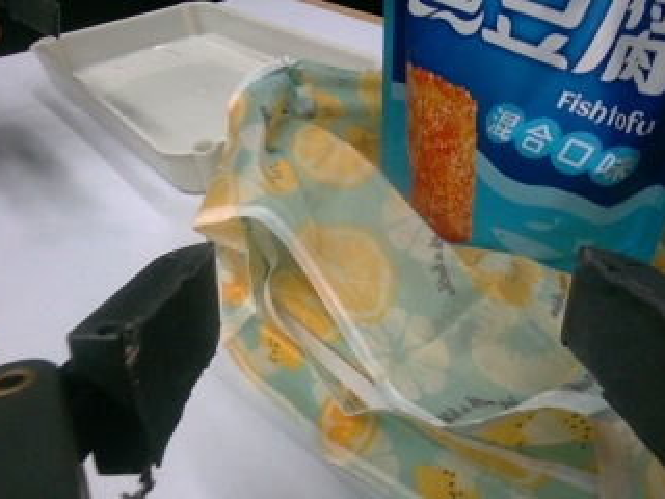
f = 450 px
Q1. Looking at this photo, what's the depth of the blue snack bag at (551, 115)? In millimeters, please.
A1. The distance between the lens and the blue snack bag at (551, 115) is 168 millimeters.

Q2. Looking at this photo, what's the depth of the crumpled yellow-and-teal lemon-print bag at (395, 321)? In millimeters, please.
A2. The distance between the lens and the crumpled yellow-and-teal lemon-print bag at (395, 321) is 186 millimeters.

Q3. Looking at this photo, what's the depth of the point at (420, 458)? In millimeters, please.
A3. The distance between the lens and the point at (420, 458) is 174 millimeters.

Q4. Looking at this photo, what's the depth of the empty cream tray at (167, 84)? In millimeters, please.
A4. The distance between the lens and the empty cream tray at (167, 84) is 473 millimeters.

